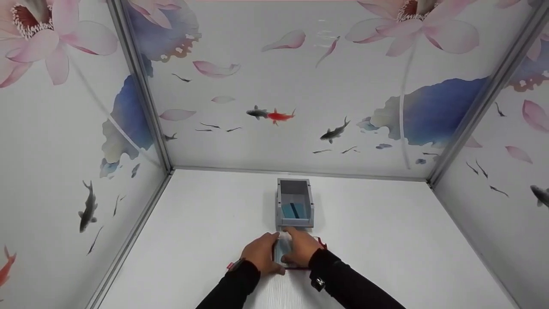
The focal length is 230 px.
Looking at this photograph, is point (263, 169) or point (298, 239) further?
point (263, 169)

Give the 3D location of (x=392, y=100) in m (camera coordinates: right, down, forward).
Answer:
(0.451, -0.198, 0.838)

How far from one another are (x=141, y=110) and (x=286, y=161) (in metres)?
0.62

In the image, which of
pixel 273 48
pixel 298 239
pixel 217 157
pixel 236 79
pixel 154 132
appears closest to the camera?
pixel 298 239

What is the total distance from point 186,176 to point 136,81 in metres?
0.42

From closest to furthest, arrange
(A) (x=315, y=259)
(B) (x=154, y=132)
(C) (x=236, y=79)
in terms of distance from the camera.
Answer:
(A) (x=315, y=259), (C) (x=236, y=79), (B) (x=154, y=132)

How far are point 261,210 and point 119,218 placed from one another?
0.48 metres

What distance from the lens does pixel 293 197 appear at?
0.91m

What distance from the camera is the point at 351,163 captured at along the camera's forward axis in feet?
3.35

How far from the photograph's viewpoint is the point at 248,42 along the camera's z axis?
737 mm

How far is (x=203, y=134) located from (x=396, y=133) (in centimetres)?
79.9

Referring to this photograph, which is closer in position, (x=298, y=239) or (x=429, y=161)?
(x=298, y=239)

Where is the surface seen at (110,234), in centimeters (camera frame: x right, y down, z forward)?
(-50.2, 25.3, 71.3)

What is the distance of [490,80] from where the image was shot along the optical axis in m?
0.77

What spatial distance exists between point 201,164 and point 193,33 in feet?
1.84

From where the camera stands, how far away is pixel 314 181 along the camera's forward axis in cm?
100.0

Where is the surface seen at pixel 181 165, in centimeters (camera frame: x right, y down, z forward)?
(-42.3, 5.2, 107.8)

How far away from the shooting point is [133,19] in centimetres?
70.3

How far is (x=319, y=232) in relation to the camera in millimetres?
784

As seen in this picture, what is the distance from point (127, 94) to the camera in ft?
2.48

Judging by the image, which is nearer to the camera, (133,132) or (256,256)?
(256,256)

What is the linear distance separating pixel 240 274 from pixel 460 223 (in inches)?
35.27

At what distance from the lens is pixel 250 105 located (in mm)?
878
